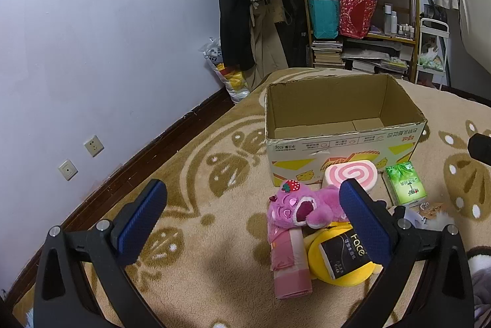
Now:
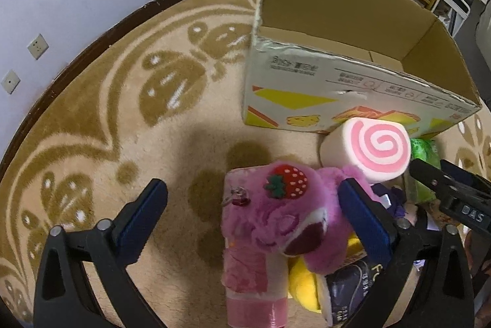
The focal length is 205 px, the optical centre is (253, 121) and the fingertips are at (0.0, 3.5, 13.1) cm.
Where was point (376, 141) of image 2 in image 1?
[347, 174]
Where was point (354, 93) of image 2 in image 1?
[321, 152]
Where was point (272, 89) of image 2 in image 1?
[281, 161]
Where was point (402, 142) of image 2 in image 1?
[368, 169]
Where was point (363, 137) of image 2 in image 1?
[338, 174]
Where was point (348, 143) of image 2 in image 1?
[328, 179]
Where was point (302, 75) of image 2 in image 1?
[290, 150]
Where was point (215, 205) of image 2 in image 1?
[262, 229]
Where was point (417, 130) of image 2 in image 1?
[387, 159]
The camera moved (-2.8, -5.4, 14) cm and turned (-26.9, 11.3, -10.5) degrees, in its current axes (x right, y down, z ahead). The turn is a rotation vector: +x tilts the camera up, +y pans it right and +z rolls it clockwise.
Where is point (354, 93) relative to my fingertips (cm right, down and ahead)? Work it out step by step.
Same point in image 1: (321, 152)
Lens distortion: large, but it has little effect on this depth
Corrected for the turn = (321, 152) rotated by (26.9, -11.3, 10.5) degrees = (281, 63)
Disparity in x = 281 - 354 = -73 px
Pixels from centre = 281 - 253 = 28 px
Depth = (focal length * move right - pixels from centre * move ahead) / disparity = (205 * (-2.8) - 28 * 14) / (-73) = (-574 - 392) / (-73) = -966 / (-73) = 13.2 cm
Right of the camera ~ 7.2 cm
Down from the camera ~ -2.0 cm
From the fingertips = (right, down, depth) - fingertips = (7.2, -2.0, 13.2) - (0.0, 3.5, 13.1) = (7.2, -5.5, 0.1) cm
If I closed now, would that point be between the fingertips? no
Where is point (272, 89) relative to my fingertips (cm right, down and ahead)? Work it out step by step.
Same point in image 1: (281, 161)
Lens distortion: small
Corrected for the turn = (281, 161) rotated by (26.9, -11.3, 10.5) degrees = (241, 64)
Disparity in x = 241 - 272 = -31 px
Pixels from centre = 241 - 253 = -12 px
Depth = (focal length * move right - pixels from centre * move ahead) / disparity = (205 * (-2.8) - (-12) * 14) / (-31) = (-574 - (-168)) / (-31) = -406 / (-31) = 13.1 cm
Right of the camera = (x - centre x) * depth / focal length = (272 - 253) * 13.1 / 205 = 1.2 cm
Down from the camera = (y - centre y) * depth / focal length = (89 - 121) * 13.1 / 205 = -2.0 cm
From the fingertips = (right, down, depth) - fingertips = (1.2, -2.0, 13.1) - (0.0, 3.5, 13.1) = (1.2, -5.5, 0.0) cm
If I closed now, would that point be between the fingertips? no
